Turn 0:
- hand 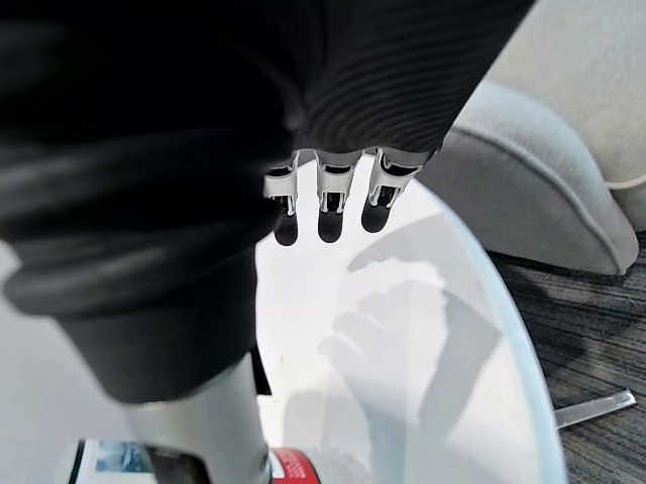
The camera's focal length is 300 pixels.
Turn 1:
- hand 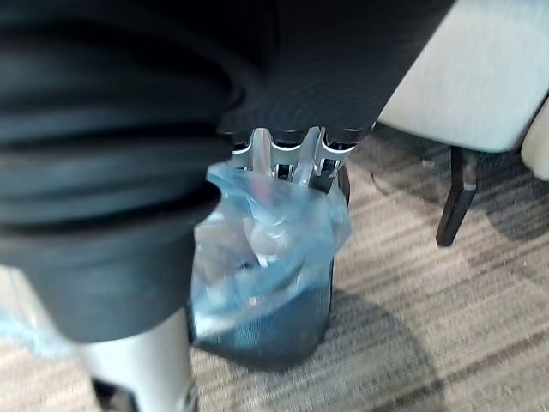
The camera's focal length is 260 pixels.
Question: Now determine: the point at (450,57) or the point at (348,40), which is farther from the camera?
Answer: The point at (450,57).

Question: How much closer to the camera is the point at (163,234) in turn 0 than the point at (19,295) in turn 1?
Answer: 3.4 cm.

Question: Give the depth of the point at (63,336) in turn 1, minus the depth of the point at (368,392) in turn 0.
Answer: -12.3 cm.

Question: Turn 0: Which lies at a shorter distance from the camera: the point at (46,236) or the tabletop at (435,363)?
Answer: The point at (46,236).

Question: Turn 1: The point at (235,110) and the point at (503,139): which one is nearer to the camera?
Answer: The point at (235,110).

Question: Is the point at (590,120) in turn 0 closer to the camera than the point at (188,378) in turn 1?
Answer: Nope.

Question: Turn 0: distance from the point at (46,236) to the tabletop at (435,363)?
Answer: Around 14.9 cm.

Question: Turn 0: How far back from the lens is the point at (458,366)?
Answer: Around 13.3 cm.

